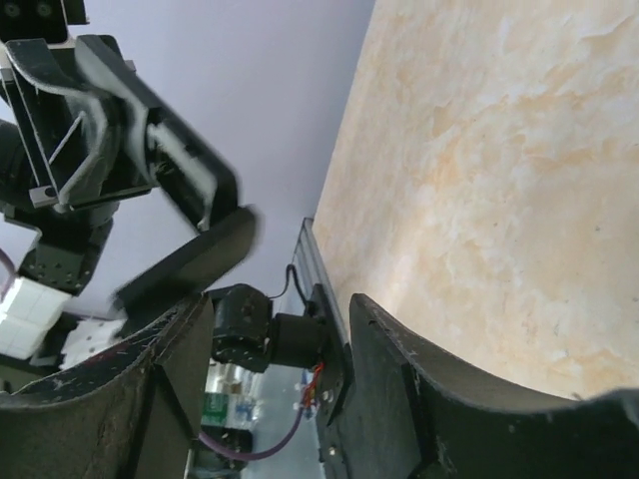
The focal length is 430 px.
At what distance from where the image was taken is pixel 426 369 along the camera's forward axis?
8.3 cm

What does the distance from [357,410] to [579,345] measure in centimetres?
25.2

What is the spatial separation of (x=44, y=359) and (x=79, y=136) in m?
0.416

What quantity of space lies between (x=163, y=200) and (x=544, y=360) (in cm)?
65.8

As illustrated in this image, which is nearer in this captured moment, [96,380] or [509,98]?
[96,380]

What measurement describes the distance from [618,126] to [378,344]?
0.545 ft

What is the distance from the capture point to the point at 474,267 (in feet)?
0.915

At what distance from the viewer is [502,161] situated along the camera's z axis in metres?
0.272

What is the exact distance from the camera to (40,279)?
0.377 meters

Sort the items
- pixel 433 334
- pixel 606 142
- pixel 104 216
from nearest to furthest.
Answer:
pixel 606 142 → pixel 433 334 → pixel 104 216

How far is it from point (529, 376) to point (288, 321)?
0.321m

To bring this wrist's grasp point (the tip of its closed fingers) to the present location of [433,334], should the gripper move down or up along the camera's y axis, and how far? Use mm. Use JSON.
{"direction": "down", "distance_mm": 46}

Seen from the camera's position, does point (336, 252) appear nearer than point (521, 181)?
No

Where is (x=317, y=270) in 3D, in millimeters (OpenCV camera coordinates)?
(-5, 47, 642)

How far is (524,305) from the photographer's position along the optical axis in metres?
0.232

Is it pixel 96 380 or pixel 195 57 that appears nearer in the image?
pixel 96 380

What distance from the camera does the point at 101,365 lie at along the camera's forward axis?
0.265ft

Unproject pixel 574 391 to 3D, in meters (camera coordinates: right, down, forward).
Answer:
(0.110, 0.066, 0.193)

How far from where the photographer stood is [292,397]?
64.0cm

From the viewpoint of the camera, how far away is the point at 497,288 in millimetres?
254

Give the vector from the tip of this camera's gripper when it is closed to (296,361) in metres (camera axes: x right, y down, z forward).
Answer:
(-0.014, 0.121, 0.354)

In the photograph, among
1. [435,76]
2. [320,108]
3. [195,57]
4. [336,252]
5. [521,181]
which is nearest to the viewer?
[521,181]

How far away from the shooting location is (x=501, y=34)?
297mm

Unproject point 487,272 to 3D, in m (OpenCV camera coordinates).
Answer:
(0.101, 0.020, 0.266)

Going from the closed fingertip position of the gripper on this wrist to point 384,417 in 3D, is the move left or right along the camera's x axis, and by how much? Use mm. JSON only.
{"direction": "right", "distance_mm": 29}

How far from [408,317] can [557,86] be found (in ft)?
0.631

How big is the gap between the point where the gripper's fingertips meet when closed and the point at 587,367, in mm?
139
